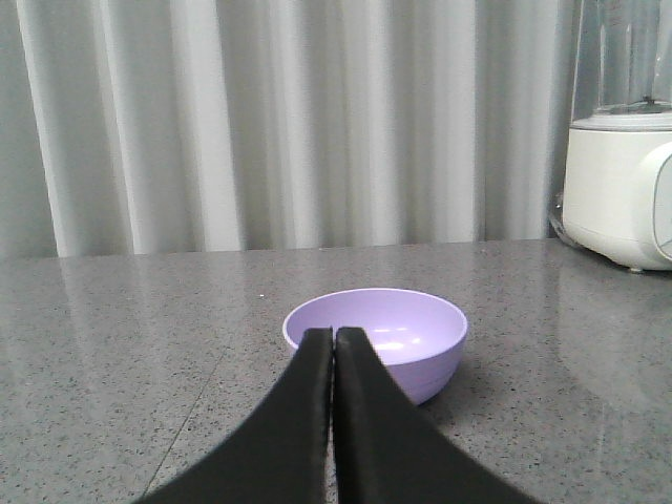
Would the bowl at (416, 330) remain out ahead of the end effector after it moves 10 centimetres forward?
a) Yes
b) No
a) Yes
Looking at the image, is the bowl at (416, 330) situated on the gripper's left or right?
a) left
b) right
b) right
